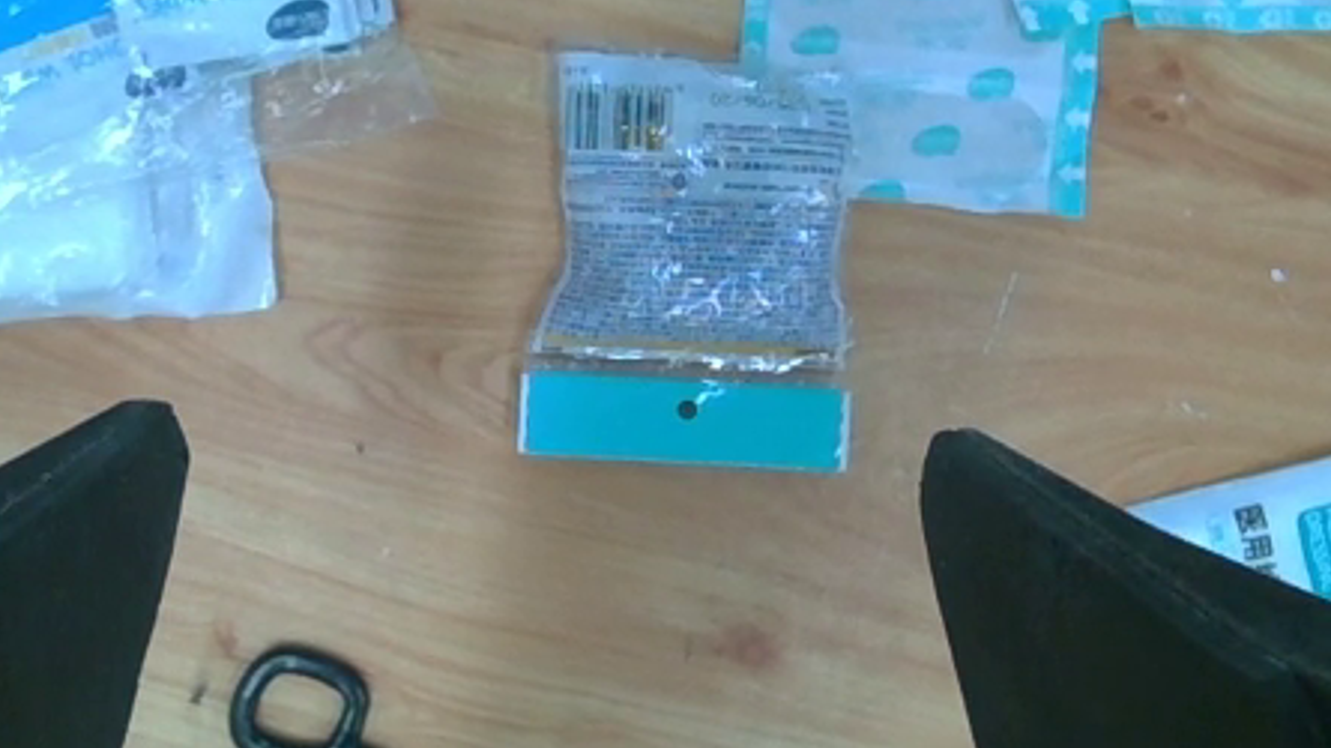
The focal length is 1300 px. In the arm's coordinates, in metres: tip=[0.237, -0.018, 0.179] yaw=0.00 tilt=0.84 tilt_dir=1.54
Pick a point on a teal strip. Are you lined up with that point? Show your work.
Teal strip: at (596, 417)
Where the gripper would land if lowered vertically: (536, 339)
Gap right in the image ≈ 0.015 m
Gap up in the image ≈ -0.019 m
Image right, in the arm's axes = (cos(yaw), sin(yaw)) = (cos(0.00), sin(0.00)) = (1.000, 0.000)
Image up, in the arm's axes = (-sin(yaw), cos(yaw)) = (0.000, 1.000)
Move = gap right · image right + gap up · image up = 0.015 · (1.000, 0.000) + (-0.019) · (0.000, 1.000) = (0.015, -0.019) m
New position = tip + move = (0.237, -0.018) + (0.015, -0.019) = (0.252, -0.037) m
Length of the move = √(0.015² + (-0.019)²) = 0.024 m
Lined up (within 0.02 m)? 0.024 ≥ 0.02, so no
